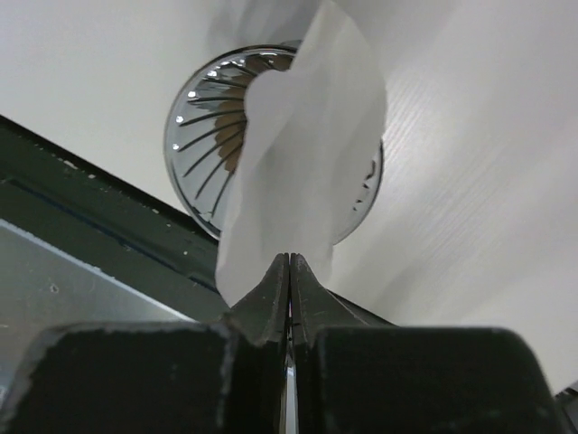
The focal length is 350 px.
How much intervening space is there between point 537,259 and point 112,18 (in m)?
0.464

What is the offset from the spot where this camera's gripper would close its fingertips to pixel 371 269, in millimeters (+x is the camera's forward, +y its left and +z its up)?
(238, -87, -39)

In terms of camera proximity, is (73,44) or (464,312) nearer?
(73,44)

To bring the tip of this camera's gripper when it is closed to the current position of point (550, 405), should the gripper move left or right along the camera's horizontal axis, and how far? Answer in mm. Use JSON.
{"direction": "right", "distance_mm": 23}

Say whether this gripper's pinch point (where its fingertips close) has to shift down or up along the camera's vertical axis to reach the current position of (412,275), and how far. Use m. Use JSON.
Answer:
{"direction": "down", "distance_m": 0.044}

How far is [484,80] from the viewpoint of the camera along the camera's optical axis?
290mm

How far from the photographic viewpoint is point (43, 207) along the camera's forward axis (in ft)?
1.324

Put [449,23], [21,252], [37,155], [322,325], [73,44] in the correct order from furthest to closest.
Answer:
1. [21,252]
2. [37,155]
3. [73,44]
4. [449,23]
5. [322,325]

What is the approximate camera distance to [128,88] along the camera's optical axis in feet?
1.090

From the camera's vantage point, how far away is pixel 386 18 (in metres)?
0.279

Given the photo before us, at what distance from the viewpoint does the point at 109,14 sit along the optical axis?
0.305 metres

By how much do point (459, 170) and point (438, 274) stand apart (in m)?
0.117

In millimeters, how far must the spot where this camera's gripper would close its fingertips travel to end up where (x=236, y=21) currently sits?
238

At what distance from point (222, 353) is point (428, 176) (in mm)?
332

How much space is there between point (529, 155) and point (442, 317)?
7.72 inches

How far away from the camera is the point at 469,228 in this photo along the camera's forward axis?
0.350 meters

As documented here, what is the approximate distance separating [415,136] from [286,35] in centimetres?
14.2

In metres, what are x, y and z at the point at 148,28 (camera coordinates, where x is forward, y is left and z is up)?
(0.306, 0.127, 0.167)

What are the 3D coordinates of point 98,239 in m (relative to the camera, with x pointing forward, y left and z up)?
(0.413, 0.229, -0.024)

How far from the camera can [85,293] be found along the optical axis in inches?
18.09

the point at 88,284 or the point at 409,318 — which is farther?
the point at 88,284

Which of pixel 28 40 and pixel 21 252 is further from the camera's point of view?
pixel 21 252

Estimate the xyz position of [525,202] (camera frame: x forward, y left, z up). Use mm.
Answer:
(331, -219, 15)

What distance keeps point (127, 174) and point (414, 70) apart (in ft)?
0.983

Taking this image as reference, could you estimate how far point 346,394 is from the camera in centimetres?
3.1

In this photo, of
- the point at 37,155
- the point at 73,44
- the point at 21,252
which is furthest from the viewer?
the point at 21,252

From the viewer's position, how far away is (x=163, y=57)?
31.6 cm
